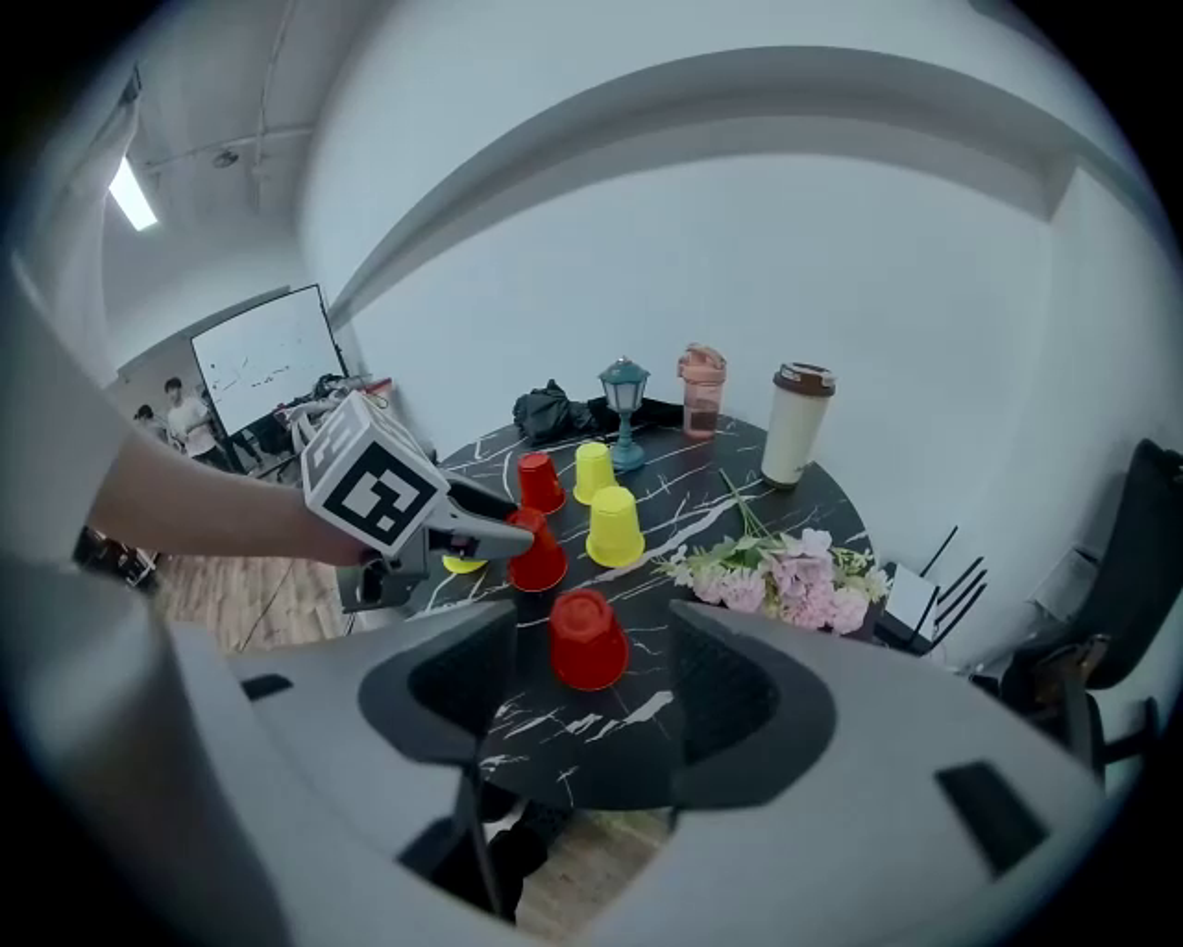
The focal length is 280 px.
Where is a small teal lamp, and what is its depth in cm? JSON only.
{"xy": [621, 380], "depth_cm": 41.0}
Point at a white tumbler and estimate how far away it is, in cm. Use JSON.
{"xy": [803, 393], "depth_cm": 31.4}
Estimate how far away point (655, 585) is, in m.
0.297
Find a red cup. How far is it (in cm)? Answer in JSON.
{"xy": [588, 646], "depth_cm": 18.6}
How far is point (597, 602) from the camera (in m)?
0.205
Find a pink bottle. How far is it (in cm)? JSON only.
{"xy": [705, 370], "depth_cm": 49.4}
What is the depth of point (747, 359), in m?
0.579
